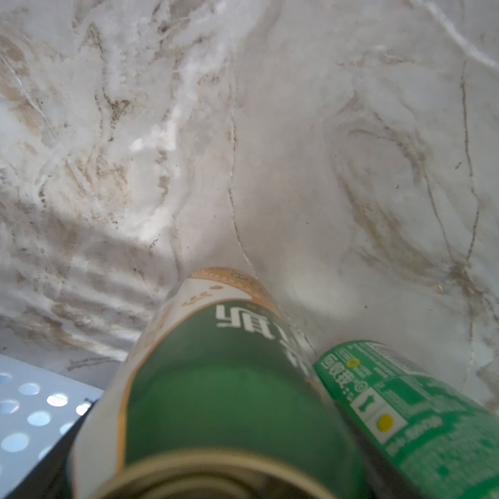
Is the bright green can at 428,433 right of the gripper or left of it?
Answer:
That's right.
